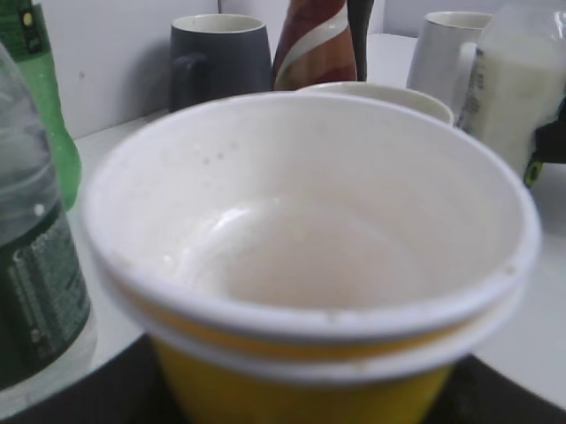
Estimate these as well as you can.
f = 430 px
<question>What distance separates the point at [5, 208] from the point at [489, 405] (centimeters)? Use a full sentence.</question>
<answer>The real-world distance between the point at [5, 208] and the point at [489, 405] is approximately 12.2 cm.</answer>
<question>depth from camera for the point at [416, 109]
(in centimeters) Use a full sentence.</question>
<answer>The z-distance from the camera to the point at [416, 109] is 21.6 cm.</answer>
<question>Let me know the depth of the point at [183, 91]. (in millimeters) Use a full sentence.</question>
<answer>Relative to the camera, the point at [183, 91] sits at a depth of 333 mm.</answer>
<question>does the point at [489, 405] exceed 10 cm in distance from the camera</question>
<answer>no</answer>
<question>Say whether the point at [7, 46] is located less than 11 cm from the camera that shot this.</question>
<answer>no</answer>
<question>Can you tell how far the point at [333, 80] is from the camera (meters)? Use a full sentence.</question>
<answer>The distance between the lens and the point at [333, 80] is 0.273 m.</answer>
